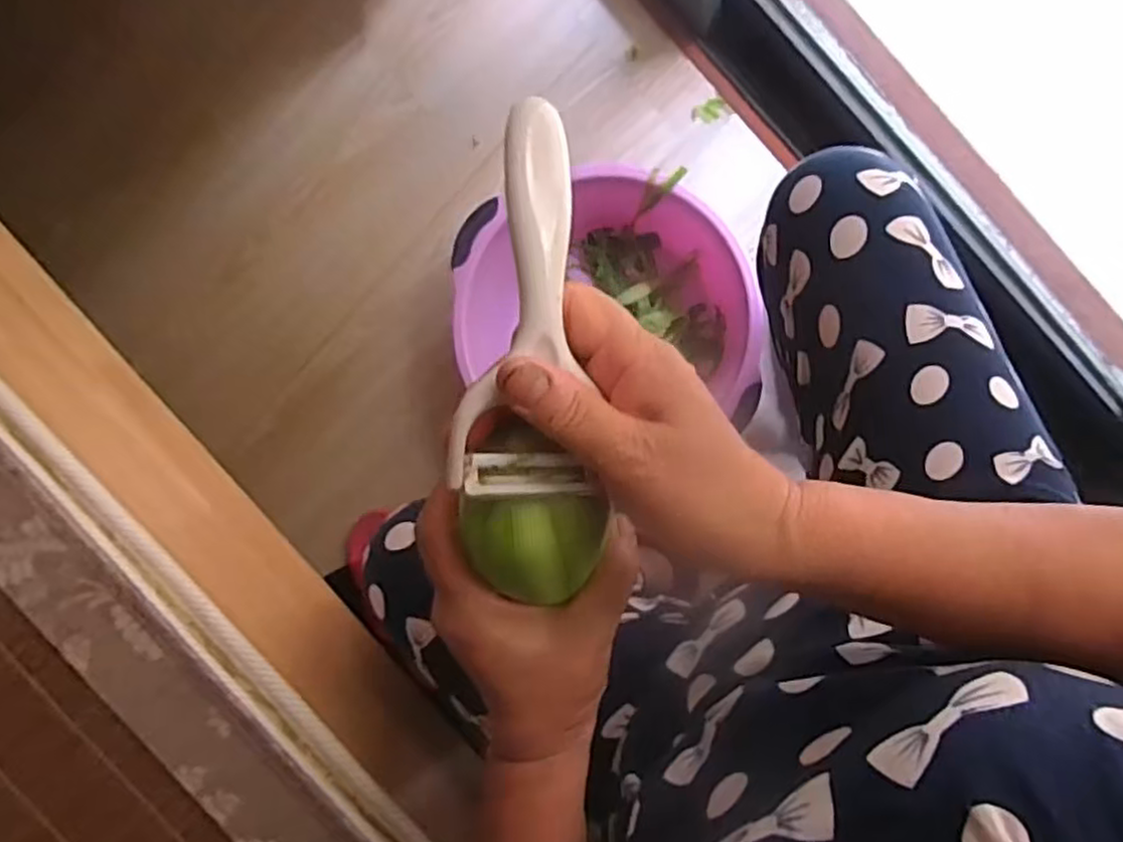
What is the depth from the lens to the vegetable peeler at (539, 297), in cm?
26.3
